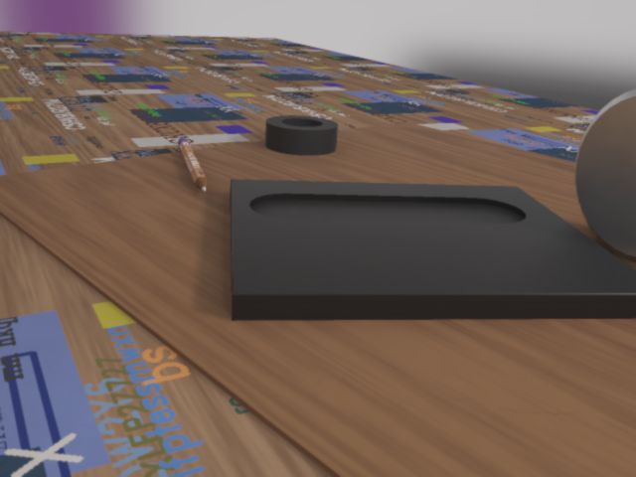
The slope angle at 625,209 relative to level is 90°.
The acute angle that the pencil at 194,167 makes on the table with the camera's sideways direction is 73°.
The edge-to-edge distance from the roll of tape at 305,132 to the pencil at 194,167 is 58 mm.
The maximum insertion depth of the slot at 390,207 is 3 mm.
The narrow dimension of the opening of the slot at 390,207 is 43 mm.
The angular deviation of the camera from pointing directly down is 69°.
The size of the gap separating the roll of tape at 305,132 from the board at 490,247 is 105 mm.
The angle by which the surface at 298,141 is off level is 90°.
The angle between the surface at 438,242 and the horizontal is 0°.
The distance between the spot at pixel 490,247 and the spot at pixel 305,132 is 215 mm.
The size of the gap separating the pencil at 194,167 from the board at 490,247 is 14 mm.
